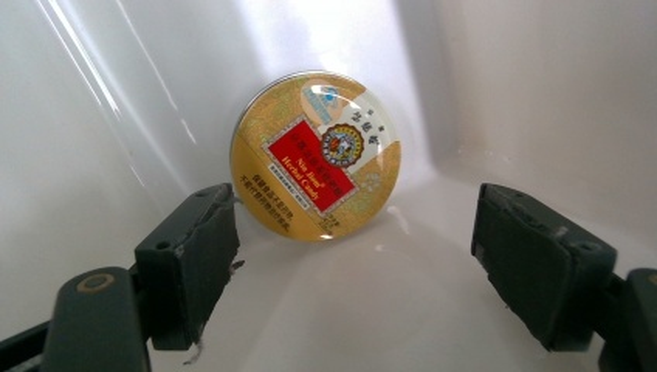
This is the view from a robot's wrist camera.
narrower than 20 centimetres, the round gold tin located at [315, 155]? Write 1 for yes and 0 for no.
1
